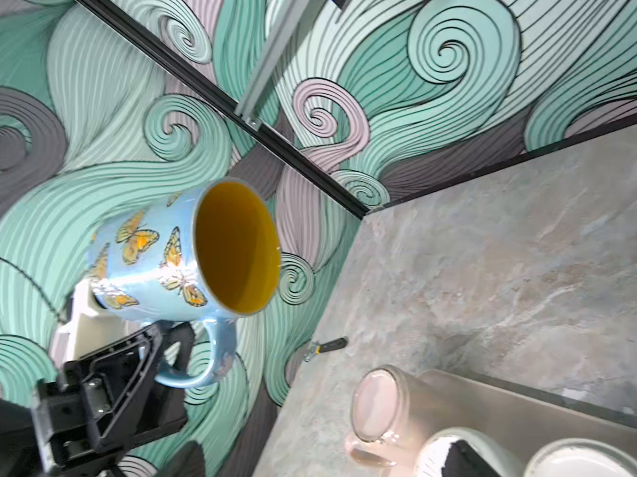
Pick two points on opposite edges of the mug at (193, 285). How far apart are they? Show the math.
Actual size ≈ 11.2 cm
Edge pixels: (160, 199), (227, 370)
Size in the image = sqrt((227 - 160)^2 + (370 - 199)^2) = 184 px
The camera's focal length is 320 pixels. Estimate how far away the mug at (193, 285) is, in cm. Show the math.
Distance = focal length * actual size / size in the image = 320 * 11.2 / 184 = 19.5 cm
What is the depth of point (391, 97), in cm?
55.2
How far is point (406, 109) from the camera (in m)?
0.560
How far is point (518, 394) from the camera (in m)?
0.322
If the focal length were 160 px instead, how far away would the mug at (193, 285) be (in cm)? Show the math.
Distance = focal length * actual size / size in the image = 160 * 11.2 / 184 = 9.7 cm
